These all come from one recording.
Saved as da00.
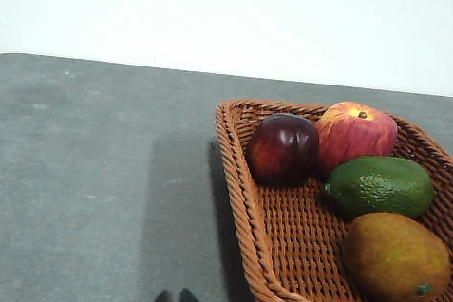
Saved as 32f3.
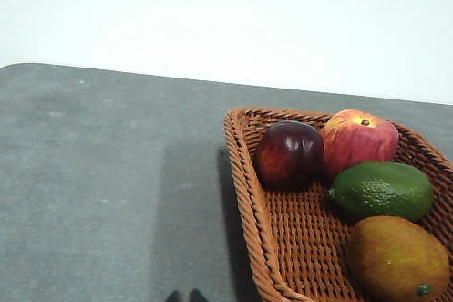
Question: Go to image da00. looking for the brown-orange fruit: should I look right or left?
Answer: right

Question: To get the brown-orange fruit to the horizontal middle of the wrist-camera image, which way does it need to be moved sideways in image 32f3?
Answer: left

